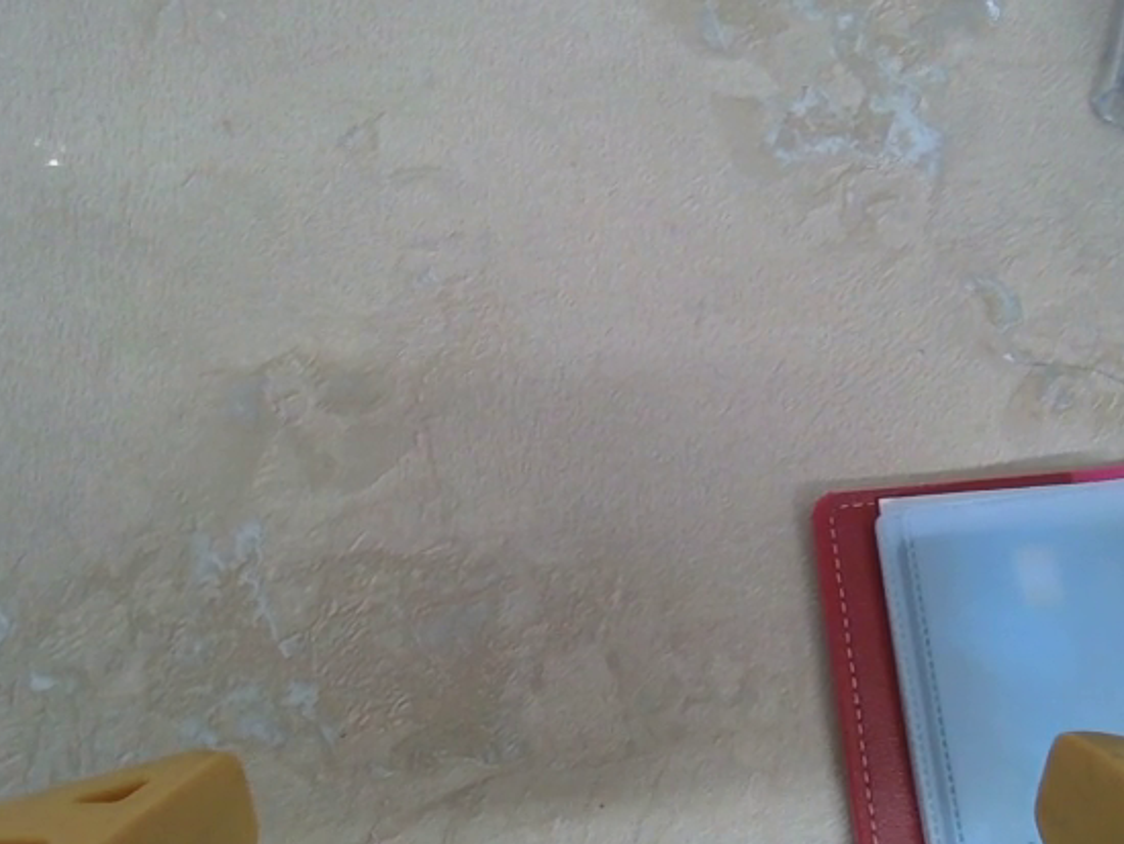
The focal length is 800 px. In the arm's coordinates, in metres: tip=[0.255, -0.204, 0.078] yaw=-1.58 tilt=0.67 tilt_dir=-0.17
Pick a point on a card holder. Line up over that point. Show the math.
Card holder: pixel (1120, 603)
Spot straight below the gripper: (593, 728)
Offset right in the image ≈ 0.107 m
Offset up in the image ≈ 0.025 m
Image right, in the arm's axes = (cos(yaw), sin(yaw)) = (cos(-1.58), sin(-1.58)) = (-0.009, -1.000)
Image up, in the arm's axes = (-sin(yaw), cos(yaw)) = (1.000, -0.009)
Move = offset right × image right + offset up × image up = 0.107 × (-0.009, -1.000) + 0.025 × (1.000, -0.009) = (0.024, -0.107) m
Target = tip + move = (0.255, -0.204) + (0.024, -0.107) = (0.279, -0.311) m
Distance to move = √(0.024² + (-0.107)²) = 0.110 m
Lined up before moving (within 0.02 m)? 0.110 ≥ 0.02, so no
